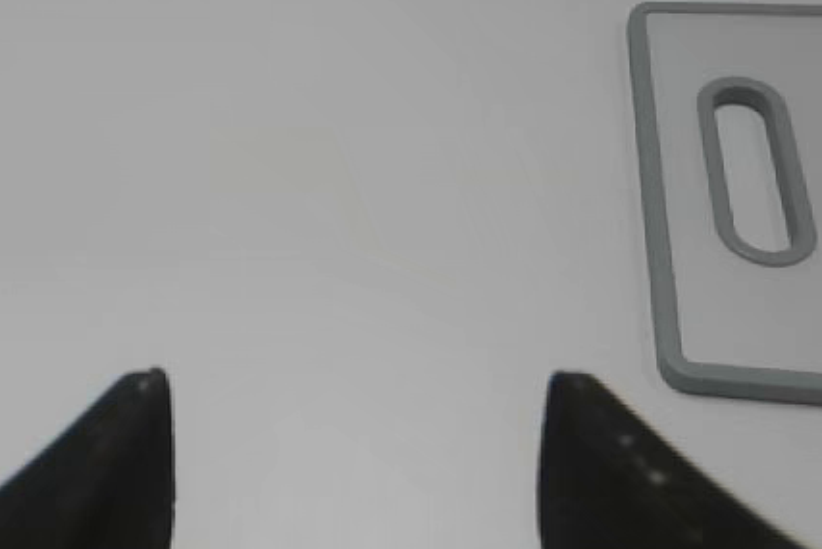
Question: How wide is the grey handle located at (745, 93), so I know how far to open the claw? (Unit: cm) Leave out the unit.
Answer: 4.1

